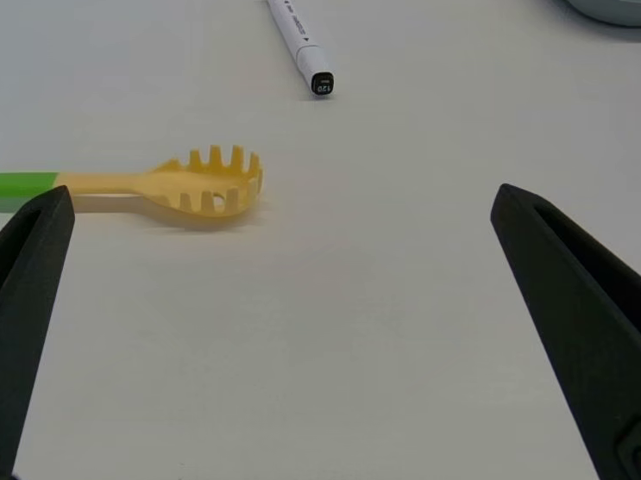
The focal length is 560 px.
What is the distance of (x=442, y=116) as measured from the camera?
0.32m

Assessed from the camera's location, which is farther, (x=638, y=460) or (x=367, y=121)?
(x=367, y=121)

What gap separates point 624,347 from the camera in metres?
0.08

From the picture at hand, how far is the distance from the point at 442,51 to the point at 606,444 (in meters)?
0.33

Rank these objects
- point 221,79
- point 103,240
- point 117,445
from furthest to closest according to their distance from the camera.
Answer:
1. point 221,79
2. point 103,240
3. point 117,445

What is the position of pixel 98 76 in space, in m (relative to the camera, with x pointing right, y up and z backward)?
(-0.143, 0.106, -0.341)

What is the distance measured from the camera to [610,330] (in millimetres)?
87

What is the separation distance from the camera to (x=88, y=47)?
1.209ft

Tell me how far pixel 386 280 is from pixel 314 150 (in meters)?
0.09

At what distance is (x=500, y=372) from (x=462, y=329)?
0.067 ft

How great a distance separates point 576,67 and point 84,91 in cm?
30.6

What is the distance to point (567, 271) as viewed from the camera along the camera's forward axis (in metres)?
0.10

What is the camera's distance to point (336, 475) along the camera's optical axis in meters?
0.17

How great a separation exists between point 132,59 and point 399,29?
7.37 inches

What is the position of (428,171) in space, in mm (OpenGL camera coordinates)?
(52, 34, -284)

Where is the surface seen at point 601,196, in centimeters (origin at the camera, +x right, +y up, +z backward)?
(12.9, 2.0, -27.5)

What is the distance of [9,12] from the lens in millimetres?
411

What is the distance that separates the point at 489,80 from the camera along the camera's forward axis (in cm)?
35.0

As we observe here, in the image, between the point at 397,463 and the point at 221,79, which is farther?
the point at 221,79

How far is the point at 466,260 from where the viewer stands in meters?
0.24

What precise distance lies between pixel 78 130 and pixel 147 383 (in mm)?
172

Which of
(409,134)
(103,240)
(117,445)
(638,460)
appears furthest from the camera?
(409,134)

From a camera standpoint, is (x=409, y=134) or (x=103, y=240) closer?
(x=103, y=240)
